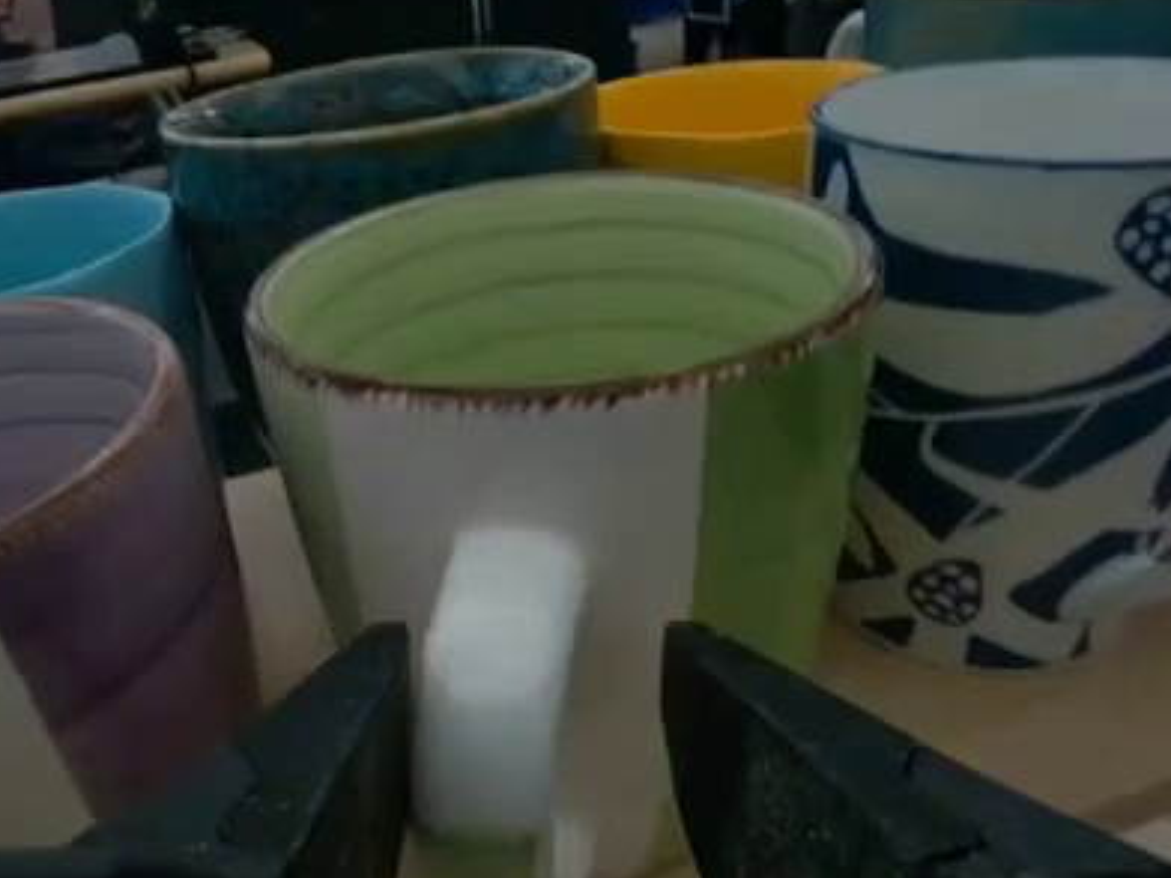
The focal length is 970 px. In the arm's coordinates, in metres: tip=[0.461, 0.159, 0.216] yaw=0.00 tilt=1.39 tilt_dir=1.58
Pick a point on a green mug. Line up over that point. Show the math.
Green mug: pixel (578, 470)
Spot straight below the gripper: (549, 673)
Error right in the picture: about 0.005 m
Error up in the picture: about 0.017 m
Picture right, in the arm's axes = (cos(yaw), sin(yaw)) = (cos(0.00), sin(0.00)) = (1.000, 0.000)
Picture up, in the arm's axes = (-sin(yaw), cos(yaw)) = (0.000, 1.000)
Move = error right * picture right + error up * picture up = 0.005 * (1.000, 0.000) + 0.017 * (0.000, 1.000) = (0.005, 0.017) m
New position = tip + move = (0.461, 0.159) + (0.005, 0.017) = (0.466, 0.176) m
Length of the move = sqrt(0.005^2 + 0.017^2) = 0.018 m
Lined up to begin with (within 0.02 m)? 0.018 < 0.02, so yes
